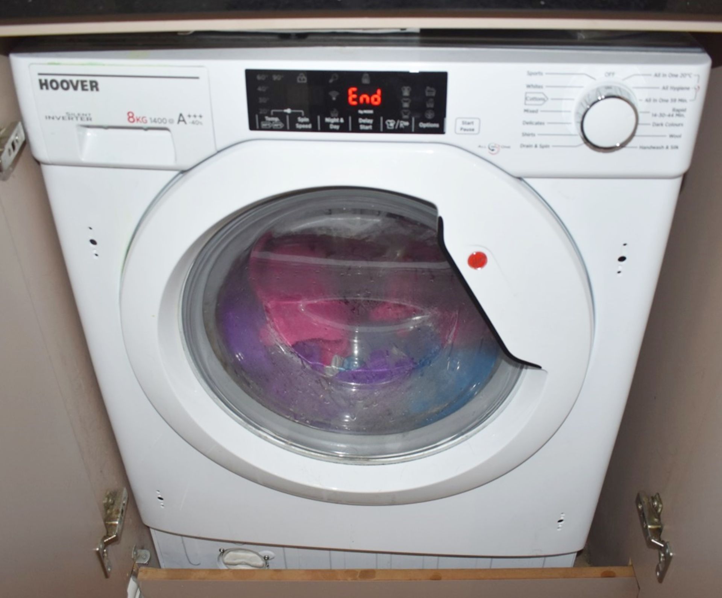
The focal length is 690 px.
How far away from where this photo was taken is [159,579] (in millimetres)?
1034

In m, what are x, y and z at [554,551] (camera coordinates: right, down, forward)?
(0.28, 0.37, 1.01)

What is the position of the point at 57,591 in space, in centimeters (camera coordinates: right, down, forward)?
(-37, 36, 84)

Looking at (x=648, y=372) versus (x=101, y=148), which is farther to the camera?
(x=648, y=372)

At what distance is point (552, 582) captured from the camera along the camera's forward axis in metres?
1.01

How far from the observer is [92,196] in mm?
721

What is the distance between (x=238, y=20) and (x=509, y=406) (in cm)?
53

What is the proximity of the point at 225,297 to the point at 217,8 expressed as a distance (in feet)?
1.20

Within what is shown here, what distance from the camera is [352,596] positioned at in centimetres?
104

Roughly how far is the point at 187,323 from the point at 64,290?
0.16 meters

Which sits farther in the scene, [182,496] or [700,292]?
[182,496]

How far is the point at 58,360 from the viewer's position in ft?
2.74

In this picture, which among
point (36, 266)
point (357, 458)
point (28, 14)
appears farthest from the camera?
point (357, 458)

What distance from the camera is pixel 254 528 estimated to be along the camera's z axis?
39.7 inches

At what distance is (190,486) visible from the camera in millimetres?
967

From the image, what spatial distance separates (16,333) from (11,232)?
107 mm

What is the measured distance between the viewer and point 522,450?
2.81 feet

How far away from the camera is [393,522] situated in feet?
3.19

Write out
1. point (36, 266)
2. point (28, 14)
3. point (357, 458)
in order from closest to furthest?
point (28, 14) < point (36, 266) < point (357, 458)

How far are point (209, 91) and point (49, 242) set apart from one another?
0.30 meters

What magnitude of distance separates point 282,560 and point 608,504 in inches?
22.0

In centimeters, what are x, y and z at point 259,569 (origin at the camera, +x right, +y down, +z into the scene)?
(-15, 41, 104)
